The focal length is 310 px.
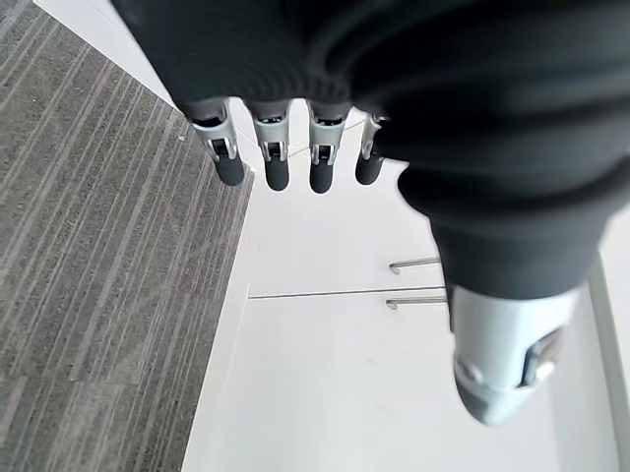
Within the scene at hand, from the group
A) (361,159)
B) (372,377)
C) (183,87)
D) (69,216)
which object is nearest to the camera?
(183,87)

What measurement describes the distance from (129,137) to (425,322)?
2.296ft

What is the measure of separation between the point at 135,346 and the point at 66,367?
0.364 feet

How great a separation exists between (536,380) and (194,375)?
75.9 cm

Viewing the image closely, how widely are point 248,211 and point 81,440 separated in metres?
0.61

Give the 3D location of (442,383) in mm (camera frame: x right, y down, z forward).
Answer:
(161, 173, 404)

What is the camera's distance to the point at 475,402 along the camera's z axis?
0.260 ft

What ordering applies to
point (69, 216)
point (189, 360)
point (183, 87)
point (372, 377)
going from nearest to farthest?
point (183, 87) < point (372, 377) < point (69, 216) < point (189, 360)

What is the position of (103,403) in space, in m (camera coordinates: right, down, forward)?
(-0.398, 0.276, 0.561)

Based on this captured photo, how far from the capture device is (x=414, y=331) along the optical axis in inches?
17.85

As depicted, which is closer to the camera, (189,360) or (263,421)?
(263,421)

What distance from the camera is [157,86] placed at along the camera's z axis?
0.70 metres

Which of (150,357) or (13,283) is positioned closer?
(13,283)

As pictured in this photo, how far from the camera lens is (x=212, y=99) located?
10.1 centimetres

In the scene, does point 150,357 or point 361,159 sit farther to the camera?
point 150,357

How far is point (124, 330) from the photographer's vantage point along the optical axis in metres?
0.60

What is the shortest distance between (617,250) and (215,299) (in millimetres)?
738

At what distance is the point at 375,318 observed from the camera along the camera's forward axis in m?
0.50

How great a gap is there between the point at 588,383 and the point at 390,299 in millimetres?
248

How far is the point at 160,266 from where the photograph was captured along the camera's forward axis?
0.68 m

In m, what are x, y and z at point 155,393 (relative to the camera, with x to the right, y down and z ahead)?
(-0.341, 0.289, 0.630)

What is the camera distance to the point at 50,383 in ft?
1.67

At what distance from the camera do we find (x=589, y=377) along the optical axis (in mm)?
308
